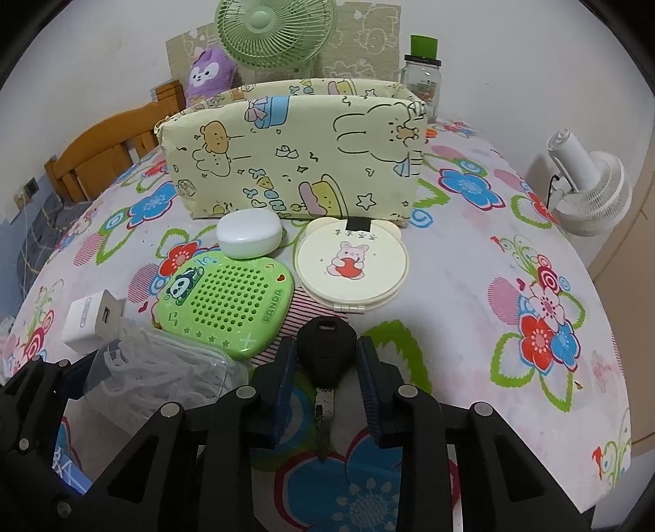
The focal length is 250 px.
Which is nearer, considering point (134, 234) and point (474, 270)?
point (474, 270)

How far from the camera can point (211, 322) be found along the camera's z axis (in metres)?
0.134

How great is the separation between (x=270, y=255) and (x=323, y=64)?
0.548 m

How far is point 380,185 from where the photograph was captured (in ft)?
0.515

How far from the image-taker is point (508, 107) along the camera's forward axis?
1.334 feet

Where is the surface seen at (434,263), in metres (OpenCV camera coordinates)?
(0.075, -0.012, 0.164)

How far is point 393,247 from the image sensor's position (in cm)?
16.3

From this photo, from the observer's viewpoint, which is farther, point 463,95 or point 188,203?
point 463,95

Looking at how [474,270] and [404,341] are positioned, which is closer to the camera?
[404,341]

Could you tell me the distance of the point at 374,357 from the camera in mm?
101

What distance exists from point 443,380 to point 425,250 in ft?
0.311

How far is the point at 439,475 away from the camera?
0.042 metres

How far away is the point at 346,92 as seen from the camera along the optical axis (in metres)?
0.220

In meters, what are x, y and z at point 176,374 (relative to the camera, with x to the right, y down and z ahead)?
(-0.073, 0.046, 0.102)

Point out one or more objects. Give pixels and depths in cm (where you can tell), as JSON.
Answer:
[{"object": "round cream compact", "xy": [351, 262], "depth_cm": 15.6}, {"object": "glass jar", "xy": [421, 77]}, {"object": "white oval case", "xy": [249, 233], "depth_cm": 15.5}, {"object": "flowered tablecloth", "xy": [470, 254], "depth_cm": 16.8}, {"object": "green fan", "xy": [274, 29]}, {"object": "yellow cartoon bag", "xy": [295, 155], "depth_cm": 14.8}]

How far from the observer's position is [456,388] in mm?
110

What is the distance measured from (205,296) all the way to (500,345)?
18.4 cm

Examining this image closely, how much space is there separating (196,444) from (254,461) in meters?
0.044
